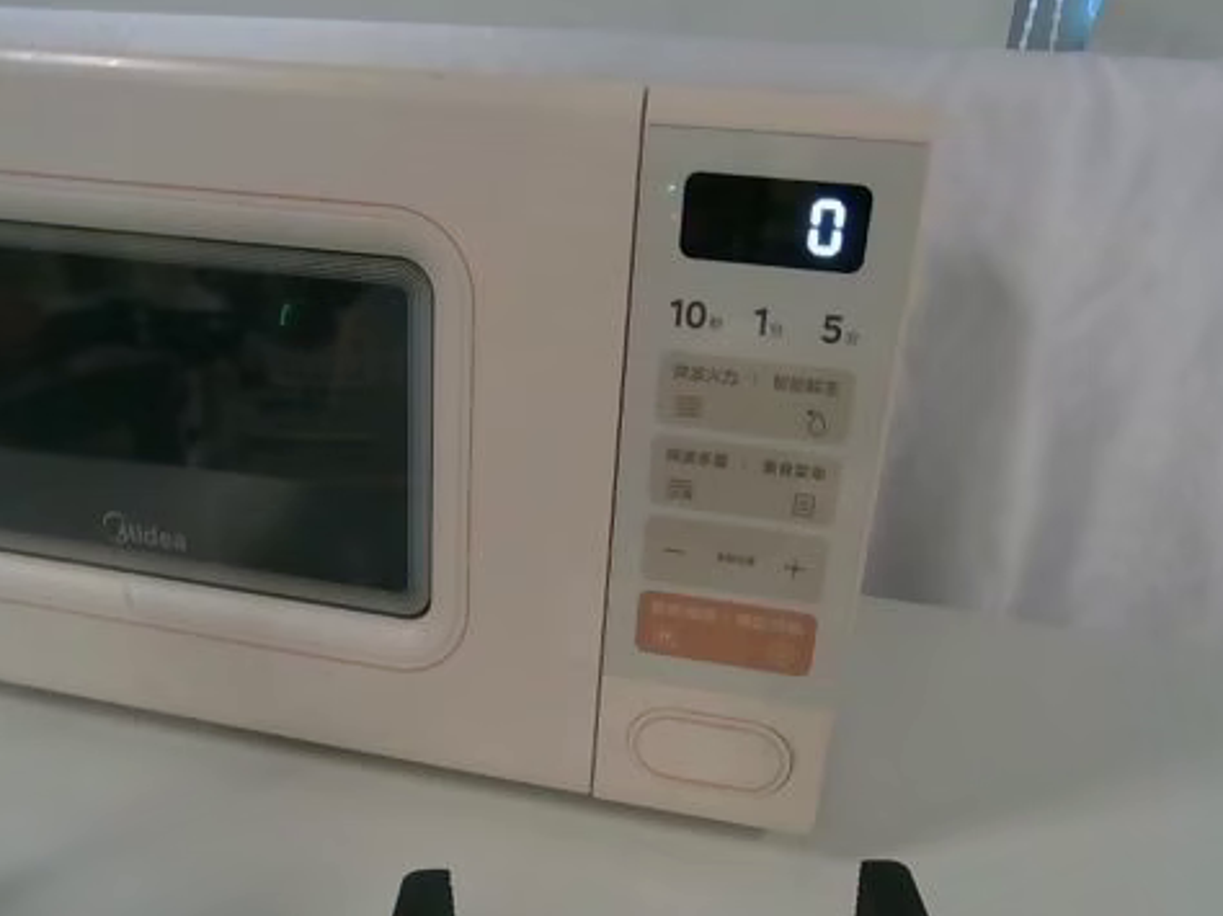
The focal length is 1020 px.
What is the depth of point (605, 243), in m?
0.300
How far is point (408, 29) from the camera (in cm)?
62.9
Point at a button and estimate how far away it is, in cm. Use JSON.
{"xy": [692, 746], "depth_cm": 35.5}
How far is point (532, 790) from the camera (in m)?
0.393
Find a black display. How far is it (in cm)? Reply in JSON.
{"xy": [783, 223], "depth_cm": 28.7}
